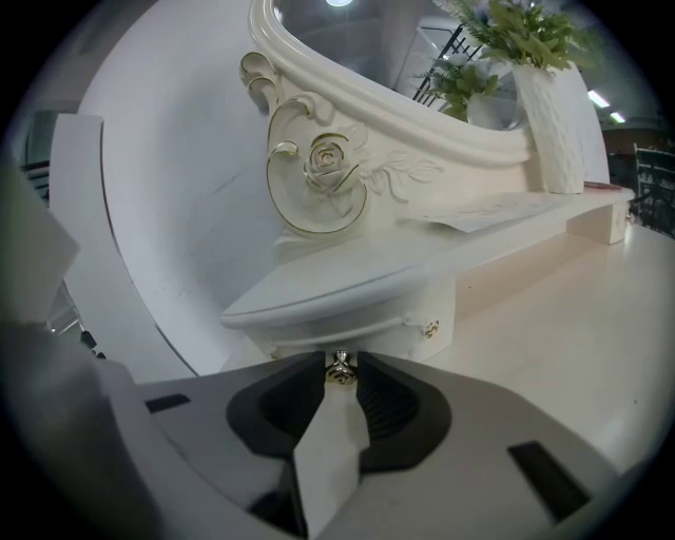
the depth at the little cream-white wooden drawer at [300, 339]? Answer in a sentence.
Its depth is about 0.113 m.

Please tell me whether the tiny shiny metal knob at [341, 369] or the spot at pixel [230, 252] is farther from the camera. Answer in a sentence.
It's the spot at pixel [230, 252].

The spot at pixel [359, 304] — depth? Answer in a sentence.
That's 0.078 m.

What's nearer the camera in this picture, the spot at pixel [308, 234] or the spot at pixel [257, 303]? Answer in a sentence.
The spot at pixel [257, 303] is in front.

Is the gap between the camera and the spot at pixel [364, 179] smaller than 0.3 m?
yes

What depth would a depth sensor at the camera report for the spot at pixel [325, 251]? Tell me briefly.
Approximately 0.196 m.

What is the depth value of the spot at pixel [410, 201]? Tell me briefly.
Maybe 0.176 m.

